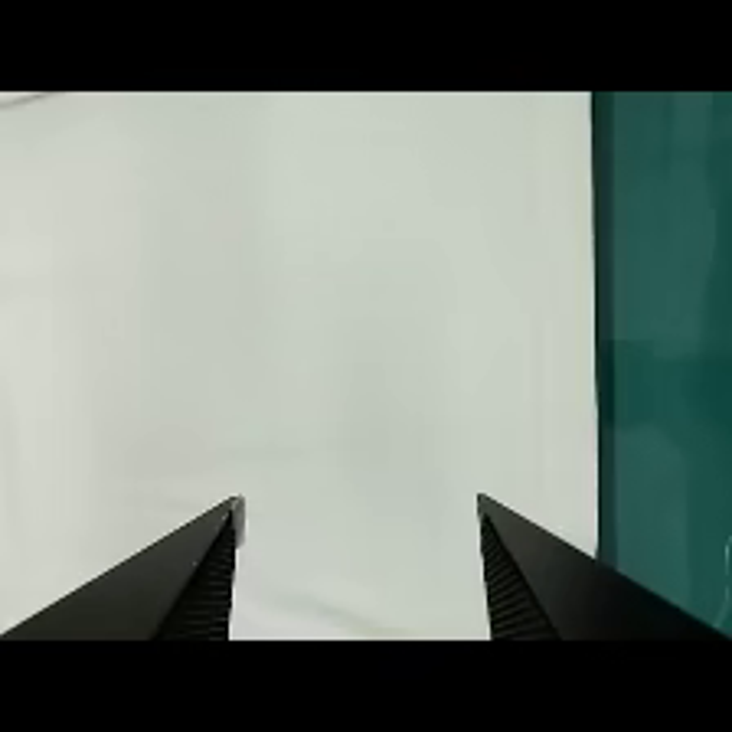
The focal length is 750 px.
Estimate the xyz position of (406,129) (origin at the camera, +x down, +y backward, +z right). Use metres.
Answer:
(-0.107, -0.290, 0.034)

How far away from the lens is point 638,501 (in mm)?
277

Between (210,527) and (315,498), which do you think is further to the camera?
(315,498)

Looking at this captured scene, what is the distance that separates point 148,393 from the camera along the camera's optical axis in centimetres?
37.1

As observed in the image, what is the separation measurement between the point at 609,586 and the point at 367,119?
227mm

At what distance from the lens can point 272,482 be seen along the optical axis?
0.348 m

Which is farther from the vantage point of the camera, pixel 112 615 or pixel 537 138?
pixel 537 138

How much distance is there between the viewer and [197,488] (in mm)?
368

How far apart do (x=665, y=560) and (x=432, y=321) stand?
124mm

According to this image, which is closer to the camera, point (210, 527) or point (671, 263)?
point (210, 527)

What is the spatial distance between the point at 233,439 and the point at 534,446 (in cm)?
13.9

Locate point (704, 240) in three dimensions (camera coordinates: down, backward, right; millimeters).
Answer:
(-56, -254, 131)

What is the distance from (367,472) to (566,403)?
0.089 m

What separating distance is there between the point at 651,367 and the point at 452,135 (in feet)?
0.369

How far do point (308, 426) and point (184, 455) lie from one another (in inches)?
2.81

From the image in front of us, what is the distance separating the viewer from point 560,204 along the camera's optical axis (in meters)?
0.268

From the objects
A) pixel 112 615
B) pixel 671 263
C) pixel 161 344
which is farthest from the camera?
pixel 161 344

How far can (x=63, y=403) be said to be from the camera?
1.315 ft

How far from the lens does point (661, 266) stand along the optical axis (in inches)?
10.26

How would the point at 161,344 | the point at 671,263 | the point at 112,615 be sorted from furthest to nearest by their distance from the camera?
the point at 161,344, the point at 671,263, the point at 112,615

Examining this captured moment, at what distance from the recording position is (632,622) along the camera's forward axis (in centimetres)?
11.1

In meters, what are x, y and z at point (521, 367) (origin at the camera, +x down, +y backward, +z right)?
(-0.015, -0.285, 0.077)

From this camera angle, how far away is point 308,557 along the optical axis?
34.7cm
